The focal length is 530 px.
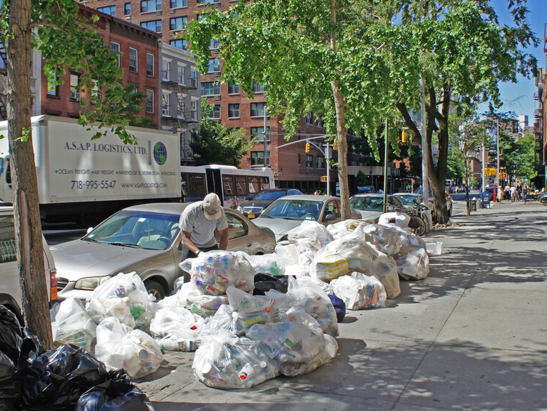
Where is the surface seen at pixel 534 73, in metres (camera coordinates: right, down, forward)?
(9.88, -5.01, 19.81)

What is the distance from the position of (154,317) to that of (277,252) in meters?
3.48

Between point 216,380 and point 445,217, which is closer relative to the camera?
point 216,380

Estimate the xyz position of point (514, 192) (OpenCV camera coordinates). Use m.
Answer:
(26.79, -1.45, 58.11)

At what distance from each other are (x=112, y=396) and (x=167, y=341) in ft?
6.75

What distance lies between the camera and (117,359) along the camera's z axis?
15.0ft

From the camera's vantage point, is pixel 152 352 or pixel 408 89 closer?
pixel 152 352

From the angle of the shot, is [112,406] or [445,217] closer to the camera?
[112,406]

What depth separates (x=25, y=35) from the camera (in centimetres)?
411

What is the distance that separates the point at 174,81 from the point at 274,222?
36217 mm

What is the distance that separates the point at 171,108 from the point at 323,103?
3412 cm

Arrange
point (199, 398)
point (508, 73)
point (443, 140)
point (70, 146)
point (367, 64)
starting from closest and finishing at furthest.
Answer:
point (199, 398)
point (367, 64)
point (508, 73)
point (70, 146)
point (443, 140)

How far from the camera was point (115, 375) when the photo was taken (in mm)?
3555

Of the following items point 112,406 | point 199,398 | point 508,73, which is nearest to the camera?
point 112,406

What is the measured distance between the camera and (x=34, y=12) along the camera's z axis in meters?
4.75

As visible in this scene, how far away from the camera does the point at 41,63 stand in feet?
102

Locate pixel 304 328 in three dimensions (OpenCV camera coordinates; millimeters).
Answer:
(286, 1148, 4908)

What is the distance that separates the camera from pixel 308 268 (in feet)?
27.4

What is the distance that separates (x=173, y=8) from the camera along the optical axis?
197ft

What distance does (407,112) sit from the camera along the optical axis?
2046 cm

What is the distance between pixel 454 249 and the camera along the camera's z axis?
13932 mm

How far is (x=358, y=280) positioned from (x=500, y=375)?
291cm

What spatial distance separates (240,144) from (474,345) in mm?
41136
